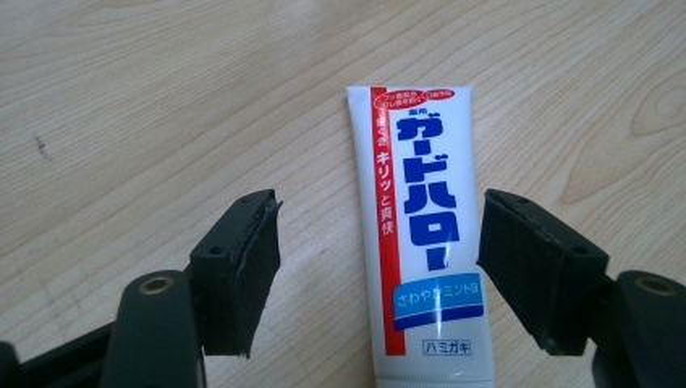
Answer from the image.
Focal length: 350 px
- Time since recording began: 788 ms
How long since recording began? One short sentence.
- Recording began 788 ms ago.
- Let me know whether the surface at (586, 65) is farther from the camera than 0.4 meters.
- nope
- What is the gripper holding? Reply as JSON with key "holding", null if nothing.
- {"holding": null}
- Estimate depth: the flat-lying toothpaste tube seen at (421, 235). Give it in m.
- about 0.125 meters
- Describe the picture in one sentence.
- A white toothpaste tube with blue Japanese lettering and a red stripe lies on a light wood-grain surface, with black gripper jaws on either side.
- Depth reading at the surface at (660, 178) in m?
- about 0.168 meters
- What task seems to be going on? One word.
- Grasping
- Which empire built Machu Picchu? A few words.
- The Inca Empire
